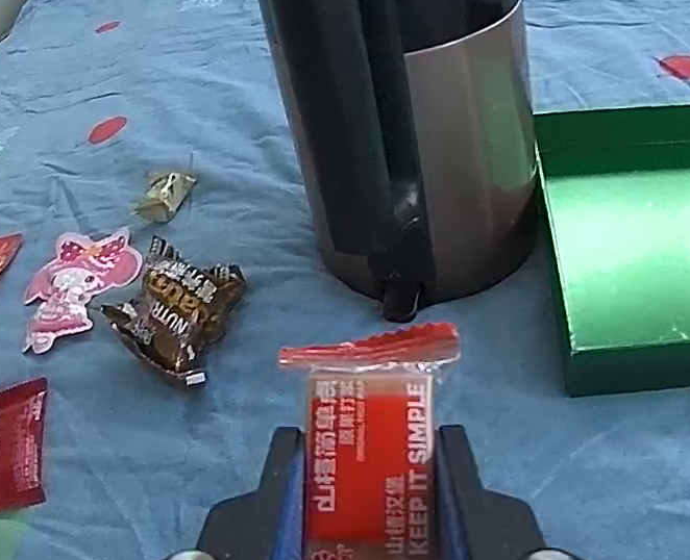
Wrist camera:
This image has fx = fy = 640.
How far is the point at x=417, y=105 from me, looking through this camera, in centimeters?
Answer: 28.4 centimeters
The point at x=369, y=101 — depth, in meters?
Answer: 0.231 meters
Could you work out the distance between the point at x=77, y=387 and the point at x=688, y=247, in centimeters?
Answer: 37.8 centimeters
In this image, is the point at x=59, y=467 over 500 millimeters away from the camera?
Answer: no
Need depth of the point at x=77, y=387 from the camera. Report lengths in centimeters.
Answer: 36.6 centimeters
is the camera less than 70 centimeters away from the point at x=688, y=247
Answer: yes
